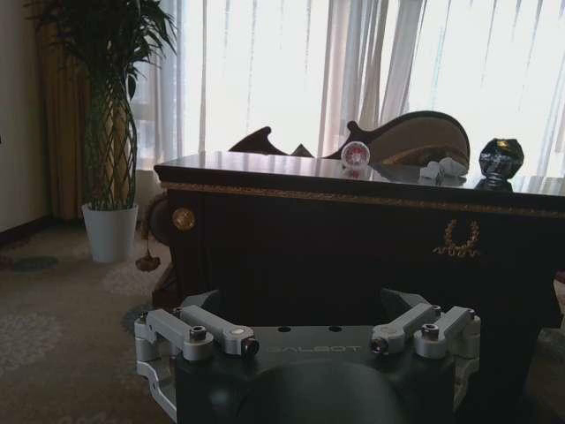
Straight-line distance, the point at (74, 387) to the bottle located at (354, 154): 1.21 metres.
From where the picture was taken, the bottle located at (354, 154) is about 0.84 metres away.
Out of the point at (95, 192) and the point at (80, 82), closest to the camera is the point at (95, 192).
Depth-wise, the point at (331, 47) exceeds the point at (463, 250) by 2.04 metres.
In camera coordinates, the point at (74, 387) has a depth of 1.18 metres.
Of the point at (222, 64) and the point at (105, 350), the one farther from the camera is the point at (222, 64).
